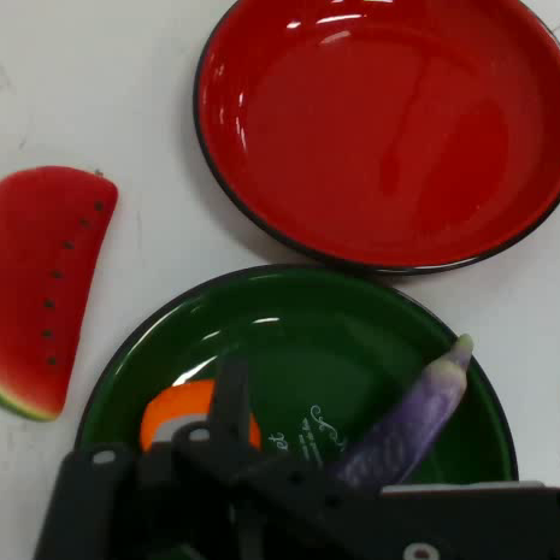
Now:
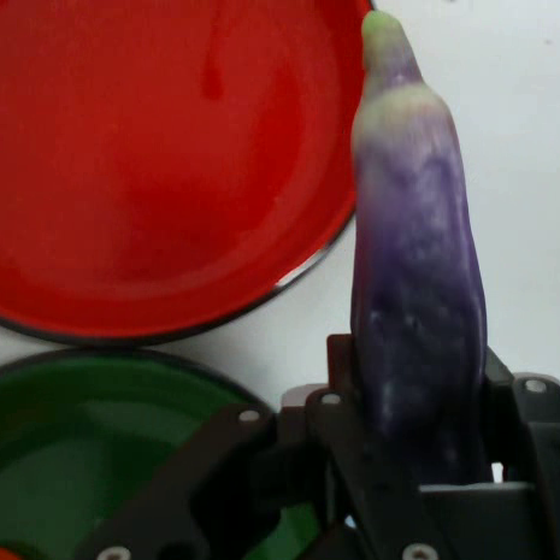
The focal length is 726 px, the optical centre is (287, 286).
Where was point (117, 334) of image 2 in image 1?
[348, 257]
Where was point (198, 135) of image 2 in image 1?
[423, 144]
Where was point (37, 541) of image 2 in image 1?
[254, 401]
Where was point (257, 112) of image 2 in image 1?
[470, 136]
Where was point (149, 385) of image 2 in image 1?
[363, 302]
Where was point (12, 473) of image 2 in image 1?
[245, 348]
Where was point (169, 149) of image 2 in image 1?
[400, 149]
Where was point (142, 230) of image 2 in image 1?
[371, 199]
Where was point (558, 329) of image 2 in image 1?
out of view
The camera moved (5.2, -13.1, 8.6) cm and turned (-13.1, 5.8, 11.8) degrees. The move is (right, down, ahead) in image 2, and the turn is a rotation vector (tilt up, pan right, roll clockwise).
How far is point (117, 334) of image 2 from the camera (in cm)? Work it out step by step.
Match in image 1: (348, 257)
Lens distortion: small
Without the rotation = (348, 257) rotated by (13.1, -5.8, -11.8) degrees = (250, 83)
Shift in y = 83 - 334 = -251 px
Pixels from centre = 83 - 286 = -203 px
Depth = (focal length * move down - pixels from centre * move ahead) / shift = (726 * (-13.1) - (-203) * 8.6) / (-251) = (-9510.6 - (-1745.8)) / (-251) = -7764.8 / (-251) = 30.9 cm
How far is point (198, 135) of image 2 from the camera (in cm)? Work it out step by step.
Match in image 1: (423, 144)
Lens distortion: small
Without the rotation = (423, 144) rotated by (13.1, -5.8, -11.8) degrees = (304, -55)
Shift in y = -55 - 135 = -190 px
Pixels from centre = -55 - 286 = -341 px
Depth = (focal length * move down - pixels from centre * move ahead) / shift = (726 * (-13.1) - (-341) * 8.6) / (-190) = (-9510.6 - (-2932.6)) / (-190) = -6578 / (-190) = 34.6 cm
